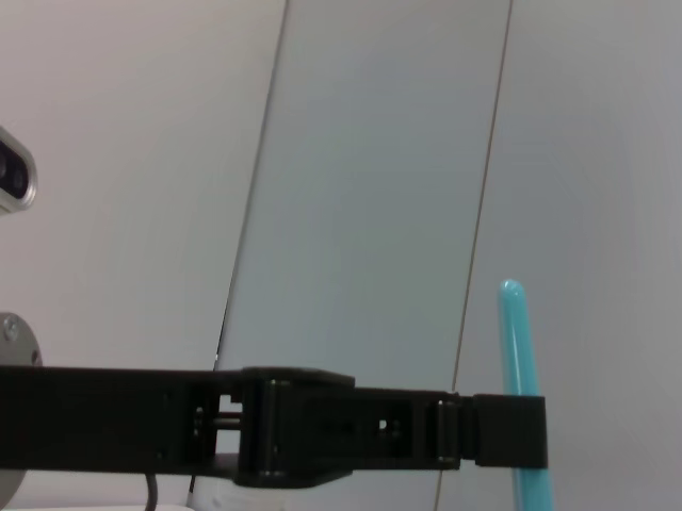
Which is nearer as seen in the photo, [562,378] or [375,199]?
[562,378]

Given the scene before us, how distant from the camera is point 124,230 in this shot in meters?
0.781

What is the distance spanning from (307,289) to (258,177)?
0.725ft

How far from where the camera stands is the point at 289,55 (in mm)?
896

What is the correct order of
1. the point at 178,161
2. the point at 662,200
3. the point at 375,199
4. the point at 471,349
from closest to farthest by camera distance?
the point at 662,200
the point at 471,349
the point at 375,199
the point at 178,161

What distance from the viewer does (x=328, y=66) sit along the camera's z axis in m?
0.815

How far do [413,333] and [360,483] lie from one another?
0.498ft

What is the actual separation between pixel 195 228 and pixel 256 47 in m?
0.269

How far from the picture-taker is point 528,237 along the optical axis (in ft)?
1.726

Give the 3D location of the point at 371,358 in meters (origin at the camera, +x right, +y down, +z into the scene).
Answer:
(0.023, 0.101, 0.639)

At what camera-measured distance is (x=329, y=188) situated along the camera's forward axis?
75.9cm

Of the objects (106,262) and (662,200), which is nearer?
(662,200)

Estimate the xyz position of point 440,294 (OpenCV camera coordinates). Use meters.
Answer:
(0.084, 0.034, 0.586)

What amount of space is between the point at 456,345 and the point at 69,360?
0.447 m

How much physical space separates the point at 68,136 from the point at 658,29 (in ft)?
1.994

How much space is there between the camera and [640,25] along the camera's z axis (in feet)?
1.601

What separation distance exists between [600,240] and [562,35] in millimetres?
184

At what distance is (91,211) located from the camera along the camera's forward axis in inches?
29.85

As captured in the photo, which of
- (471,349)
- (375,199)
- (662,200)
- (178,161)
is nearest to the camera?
(662,200)

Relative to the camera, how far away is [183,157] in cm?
82.9

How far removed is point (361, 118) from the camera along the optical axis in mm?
740

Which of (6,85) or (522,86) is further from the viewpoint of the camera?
(6,85)

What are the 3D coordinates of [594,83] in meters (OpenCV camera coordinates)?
(0.192, -0.136, 0.510)
